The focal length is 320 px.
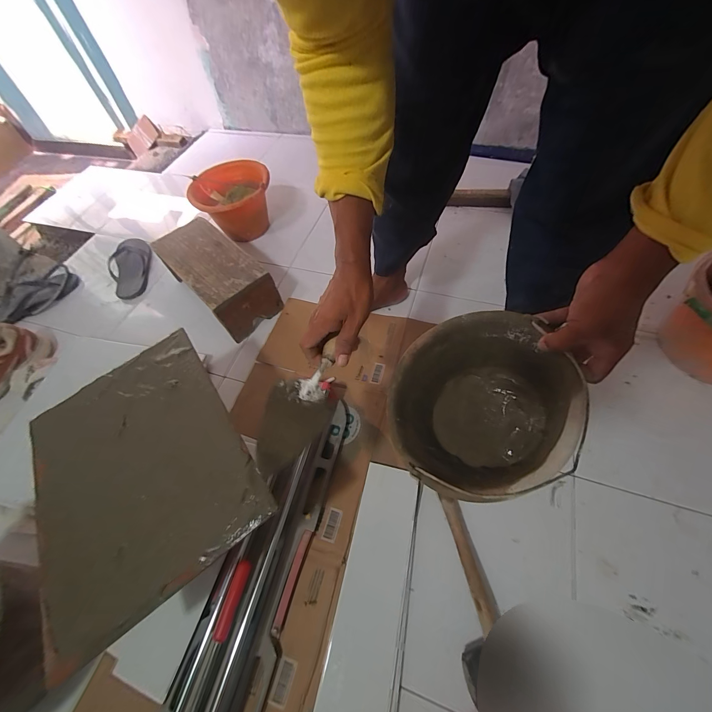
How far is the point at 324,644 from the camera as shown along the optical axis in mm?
522

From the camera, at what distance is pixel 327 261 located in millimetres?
1054

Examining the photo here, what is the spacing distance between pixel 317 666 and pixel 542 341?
0.603m

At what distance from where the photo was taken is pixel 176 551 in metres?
0.407

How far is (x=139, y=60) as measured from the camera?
1470mm

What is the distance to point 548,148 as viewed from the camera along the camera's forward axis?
0.426 meters

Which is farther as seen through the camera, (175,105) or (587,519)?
(175,105)

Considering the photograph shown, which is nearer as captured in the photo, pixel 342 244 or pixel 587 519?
pixel 342 244

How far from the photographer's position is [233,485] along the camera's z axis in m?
0.438

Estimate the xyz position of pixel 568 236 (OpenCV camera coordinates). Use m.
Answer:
(0.306, -0.171, 0.460)

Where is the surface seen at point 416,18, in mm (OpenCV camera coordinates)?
(72, -403, 382)

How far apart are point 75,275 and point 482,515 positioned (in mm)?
1368

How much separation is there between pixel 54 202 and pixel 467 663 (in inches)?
88.99

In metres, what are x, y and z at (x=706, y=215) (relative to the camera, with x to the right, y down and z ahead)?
(0.298, -0.119, 0.272)

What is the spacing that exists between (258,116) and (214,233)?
0.926m

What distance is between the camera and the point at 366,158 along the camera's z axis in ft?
1.196

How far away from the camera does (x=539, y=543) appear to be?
0.581 meters

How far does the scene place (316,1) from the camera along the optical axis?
0.791ft

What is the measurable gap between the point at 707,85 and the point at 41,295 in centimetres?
150.1

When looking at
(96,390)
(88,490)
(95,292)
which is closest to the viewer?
(88,490)

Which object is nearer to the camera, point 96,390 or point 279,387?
point 279,387

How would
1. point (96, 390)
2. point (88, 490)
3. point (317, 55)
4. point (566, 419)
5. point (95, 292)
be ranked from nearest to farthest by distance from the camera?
point (317, 55)
point (566, 419)
point (88, 490)
point (96, 390)
point (95, 292)

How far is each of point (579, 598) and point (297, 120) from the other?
186.4 centimetres
